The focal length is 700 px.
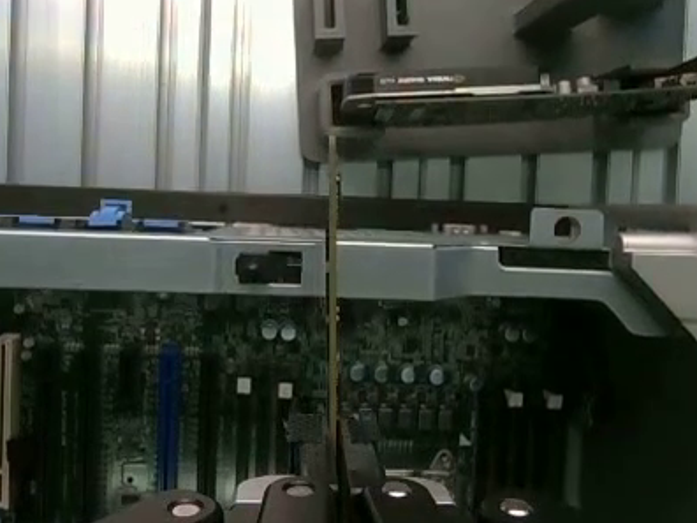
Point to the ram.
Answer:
[335,305]

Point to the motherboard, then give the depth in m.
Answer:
[250, 395], 0.356 m

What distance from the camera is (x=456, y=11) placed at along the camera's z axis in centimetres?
36.4

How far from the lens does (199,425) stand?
1.171 feet

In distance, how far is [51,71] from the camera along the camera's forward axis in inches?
13.92

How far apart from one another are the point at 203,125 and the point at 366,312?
5.17 inches

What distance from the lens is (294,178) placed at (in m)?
0.369

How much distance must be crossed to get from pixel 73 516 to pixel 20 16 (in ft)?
0.867

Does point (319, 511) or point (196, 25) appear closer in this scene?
point (319, 511)

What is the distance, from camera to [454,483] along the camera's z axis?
0.369m

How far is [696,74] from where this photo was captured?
306 mm

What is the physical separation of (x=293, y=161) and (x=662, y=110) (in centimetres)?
18.3

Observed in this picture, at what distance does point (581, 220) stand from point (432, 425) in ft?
0.568

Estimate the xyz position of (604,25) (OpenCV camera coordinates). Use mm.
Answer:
(137, -127, 374)

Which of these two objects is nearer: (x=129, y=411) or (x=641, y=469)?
(x=641, y=469)

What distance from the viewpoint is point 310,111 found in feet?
1.190

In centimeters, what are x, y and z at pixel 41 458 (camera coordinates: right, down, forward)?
(-15.8, 10.1, 34.9)

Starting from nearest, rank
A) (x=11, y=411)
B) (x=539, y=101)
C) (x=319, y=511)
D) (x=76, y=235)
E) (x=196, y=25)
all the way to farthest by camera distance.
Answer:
1. (x=319, y=511)
2. (x=76, y=235)
3. (x=539, y=101)
4. (x=11, y=411)
5. (x=196, y=25)

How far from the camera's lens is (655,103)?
0.324 metres
